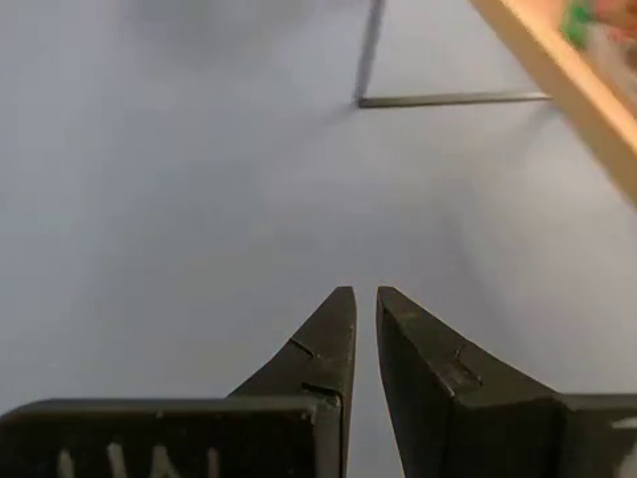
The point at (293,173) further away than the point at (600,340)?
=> yep
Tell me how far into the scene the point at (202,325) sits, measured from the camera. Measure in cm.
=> about 24 centimeters
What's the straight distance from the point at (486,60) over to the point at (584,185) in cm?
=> about 17 centimeters
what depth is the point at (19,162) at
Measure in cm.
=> about 30 centimeters
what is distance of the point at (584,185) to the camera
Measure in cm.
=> about 33 centimeters
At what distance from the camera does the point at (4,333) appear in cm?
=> about 23 centimeters
